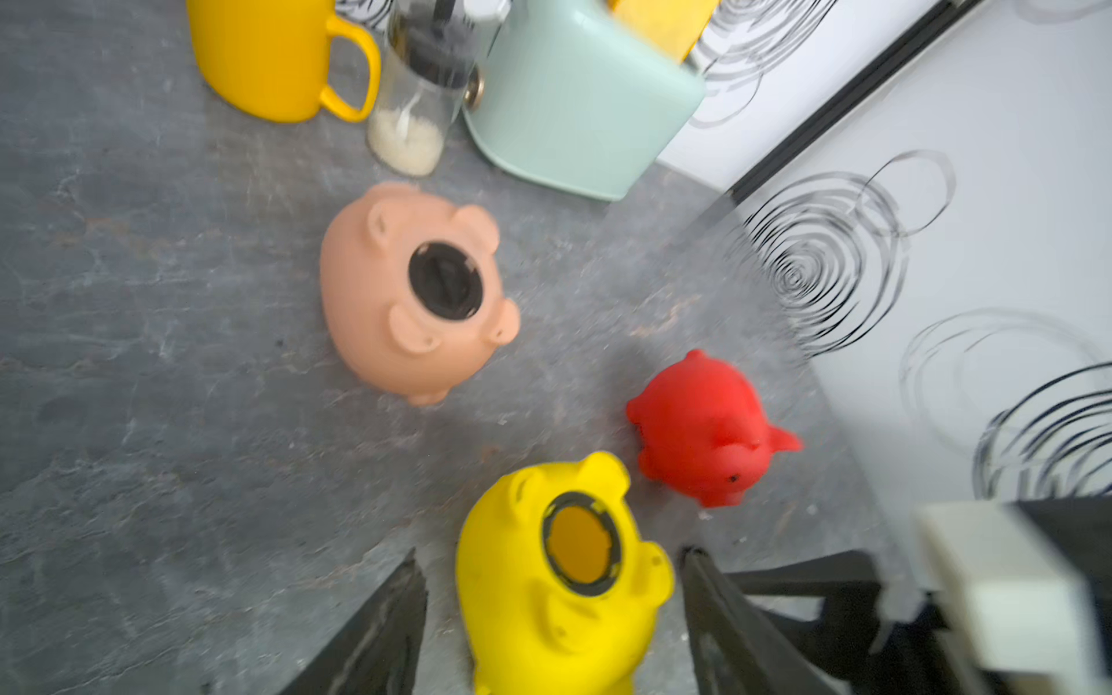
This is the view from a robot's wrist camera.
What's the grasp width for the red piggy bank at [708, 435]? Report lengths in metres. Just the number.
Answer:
0.111
